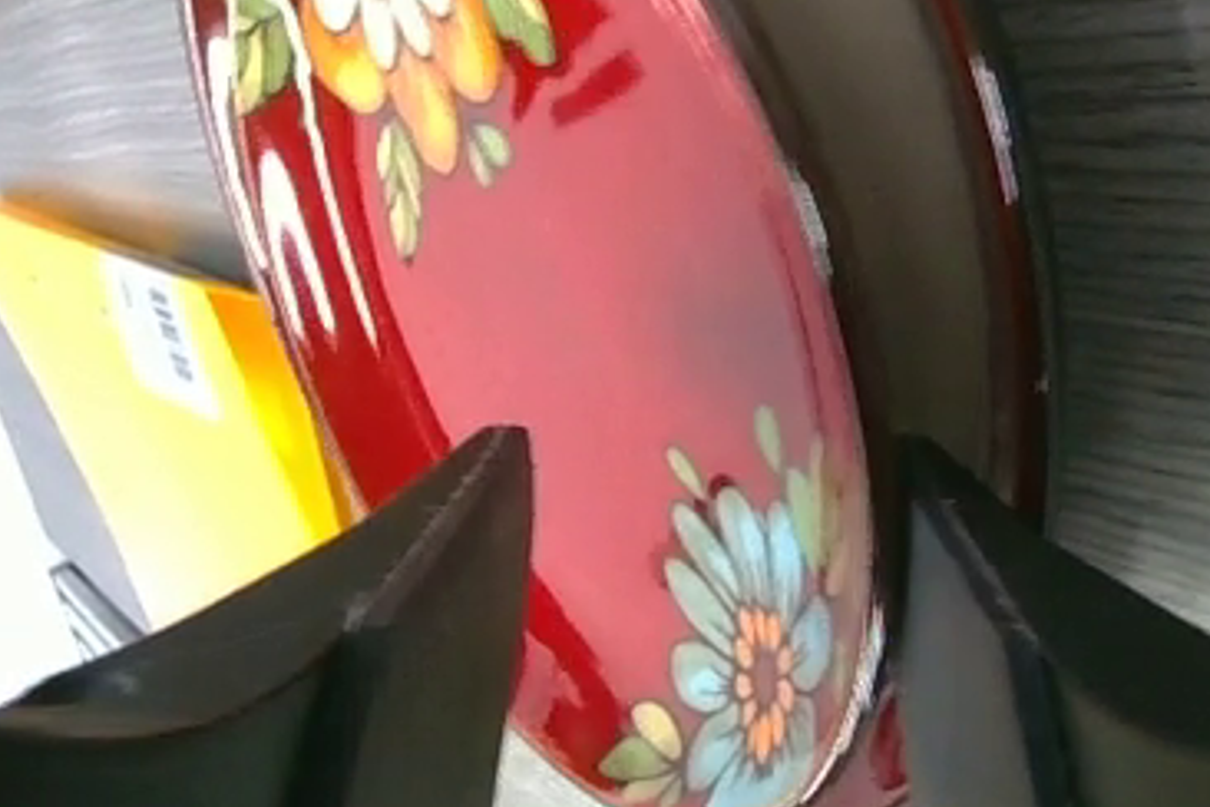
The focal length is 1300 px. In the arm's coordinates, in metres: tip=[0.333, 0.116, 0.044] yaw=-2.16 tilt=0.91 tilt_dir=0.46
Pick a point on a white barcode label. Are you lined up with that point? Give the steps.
White barcode label: pixel (150, 319)
Spot straight below the gripper: (746, 433)
Offset right in the image ~ -0.247 m
Offset up in the image ~ -0.084 m (as if seen from straight overhead; perspective puts the point's pixel above the landing spot)
Image right, in the arm's axes = (cos(yaw), sin(yaw)) = (cos(-2.16), sin(-2.16)) = (-0.556, -0.831)
Image up, in the arm's axes = (-sin(yaw), cos(yaw)) = (0.831, -0.556)
Move = offset right * image right + offset up * image up = -0.247 * (-0.556, -0.831) + (-0.084) * (0.831, -0.556) = (0.068, 0.252) m
New position = tip + move = (0.333, 0.116) + (0.068, 0.252) = (0.401, 0.368) m
Distance to move = sqrt(0.068**2 + 0.252**2) = 0.261 m
Lined up (within 0.02 m)? 0.261 >= 0.02, so no
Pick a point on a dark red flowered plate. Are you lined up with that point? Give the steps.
Dark red flowered plate: pixel (563, 150)
Spot straight below the gripper: (746, 433)
Offset right in the image ~ -0.041 m
Offset up in the image ~ 0.023 m
Image right, in the arm's axes = (cos(yaw), sin(yaw)) = (cos(-2.16), sin(-2.16)) = (-0.556, -0.831)
Image up, in the arm's axes = (-sin(yaw), cos(yaw)) = (0.831, -0.556)
Move = offset right * image right + offset up * image up = -0.041 * (-0.556, -0.831) + 0.023 * (0.831, -0.556) = (0.042, 0.021) m
New position = tip + move = (0.333, 0.116) + (0.042, 0.021) = (0.375, 0.137) m
Distance to move = sqrt(0.042**2 + 0.021**2) = 0.047 m
Lined up (within 0.02 m)? 0.047 >= 0.02, so no
